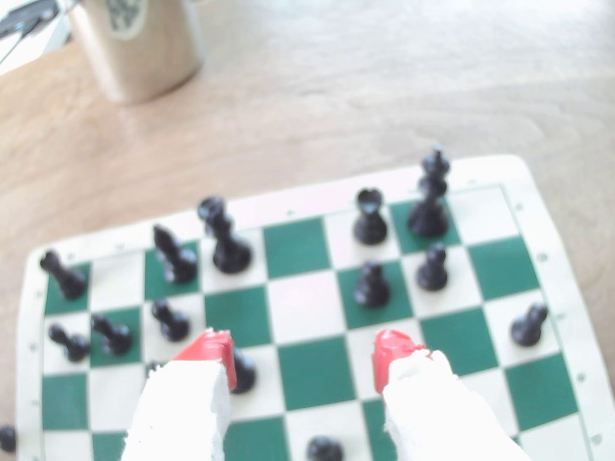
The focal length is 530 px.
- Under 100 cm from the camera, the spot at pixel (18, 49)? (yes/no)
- yes
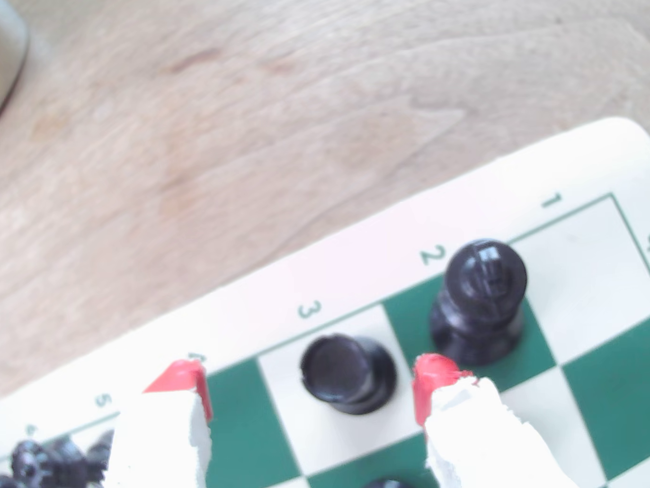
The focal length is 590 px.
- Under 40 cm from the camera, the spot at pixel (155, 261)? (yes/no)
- yes
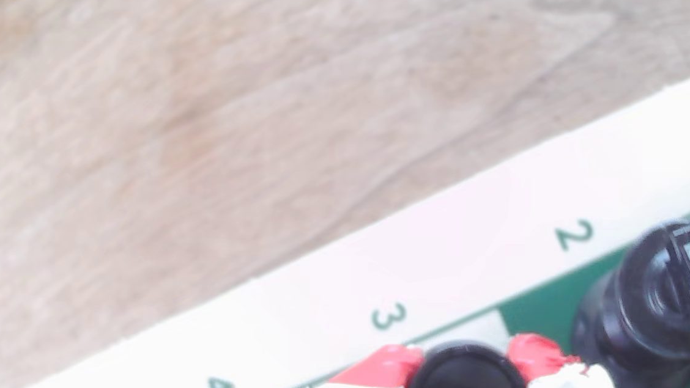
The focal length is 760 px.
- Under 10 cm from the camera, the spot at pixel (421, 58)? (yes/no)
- no
